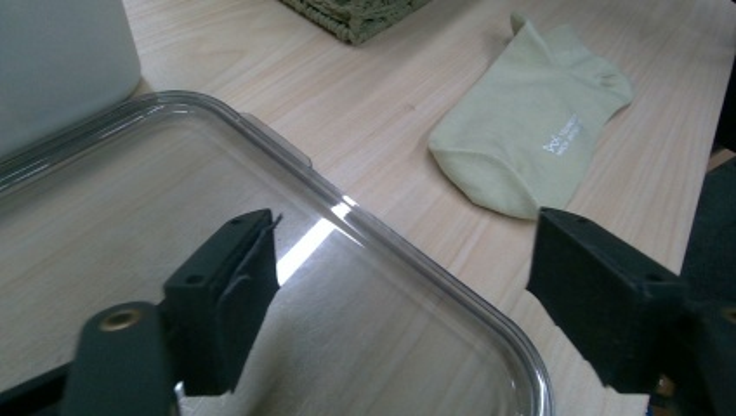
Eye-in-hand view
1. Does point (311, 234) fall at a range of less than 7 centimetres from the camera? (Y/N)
N
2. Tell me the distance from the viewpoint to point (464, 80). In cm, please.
22.2 centimetres
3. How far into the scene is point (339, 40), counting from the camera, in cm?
22.0 centimetres
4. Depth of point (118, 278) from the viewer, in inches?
5.0 inches
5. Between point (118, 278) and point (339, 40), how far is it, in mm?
168 millimetres
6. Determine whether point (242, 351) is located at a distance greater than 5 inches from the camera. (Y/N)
N
